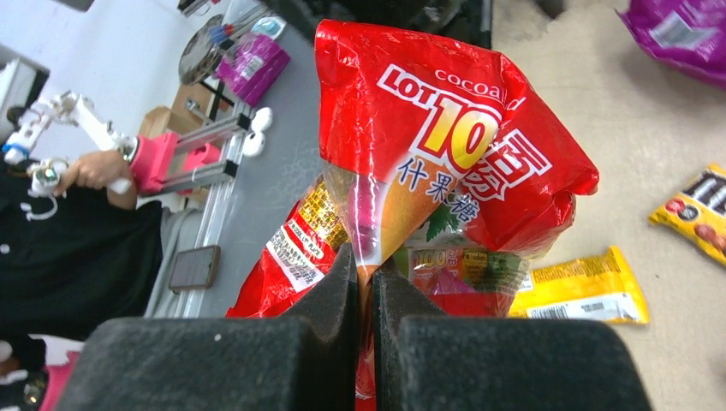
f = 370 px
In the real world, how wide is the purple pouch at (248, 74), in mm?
131 millimeters

